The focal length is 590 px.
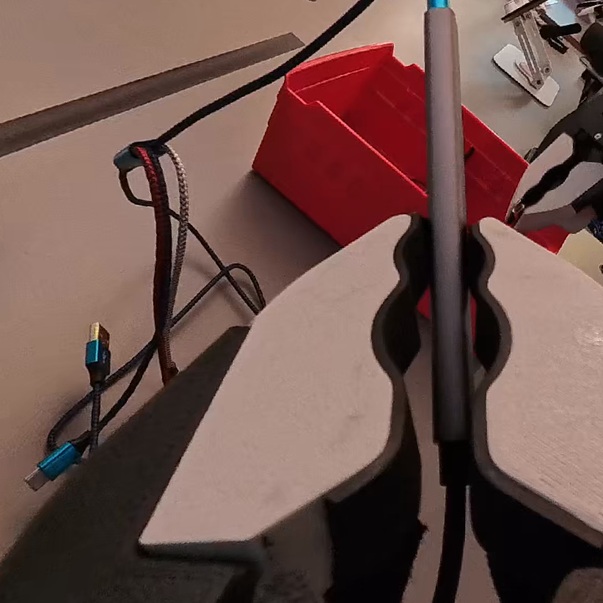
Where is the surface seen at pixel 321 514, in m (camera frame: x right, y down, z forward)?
(0.003, 0.024, 0.070)

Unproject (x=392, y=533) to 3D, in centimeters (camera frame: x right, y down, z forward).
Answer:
(1.3, 2.9, 7.6)

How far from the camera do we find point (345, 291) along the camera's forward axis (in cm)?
10.4

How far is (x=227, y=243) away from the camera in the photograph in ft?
1.59

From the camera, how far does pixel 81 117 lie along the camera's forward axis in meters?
0.50

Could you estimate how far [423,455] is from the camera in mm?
435

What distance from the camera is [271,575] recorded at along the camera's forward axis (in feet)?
0.22

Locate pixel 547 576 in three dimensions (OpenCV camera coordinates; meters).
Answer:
(0.030, 0.033, 0.068)

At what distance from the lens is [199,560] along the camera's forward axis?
7.0 cm

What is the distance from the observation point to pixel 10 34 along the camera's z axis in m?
0.52

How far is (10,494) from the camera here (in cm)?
32.4

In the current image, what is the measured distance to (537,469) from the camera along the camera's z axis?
6.8 cm
